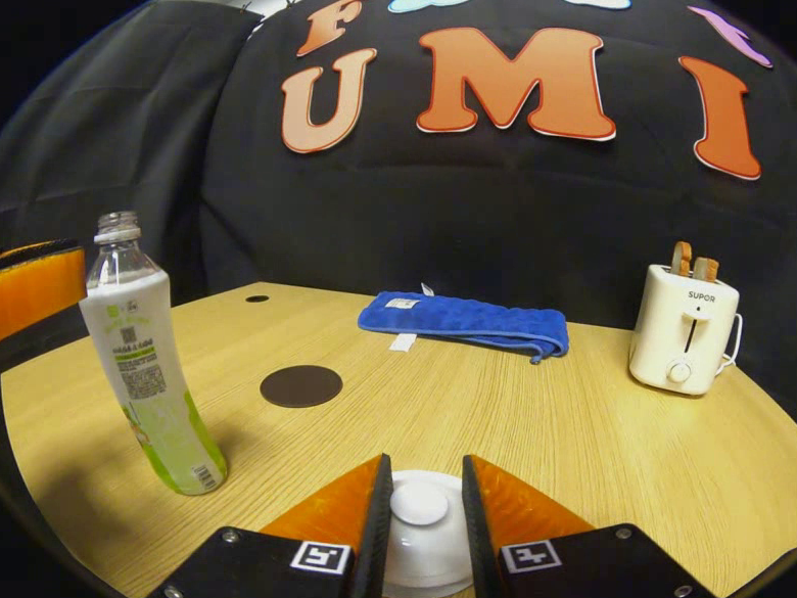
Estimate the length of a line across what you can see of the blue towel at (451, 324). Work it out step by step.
Actual size ≈ 33.2 cm
Opposite edges: (361, 314), (567, 339)
Apparent size = √((567 − 361)² + (339 − 314)²) = 208 px
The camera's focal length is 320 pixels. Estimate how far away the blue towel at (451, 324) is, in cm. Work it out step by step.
Depth = focal length × actual size / apparent size = 320 × 33.2 / 208 = 51.1 cm
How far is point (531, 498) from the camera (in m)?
0.102
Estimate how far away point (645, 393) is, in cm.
31.1
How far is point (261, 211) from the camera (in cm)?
73.5
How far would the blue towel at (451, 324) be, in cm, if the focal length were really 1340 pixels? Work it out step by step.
Depth = focal length × actual size / apparent size = 1340 × 33.2 / 208 = 213.9 cm
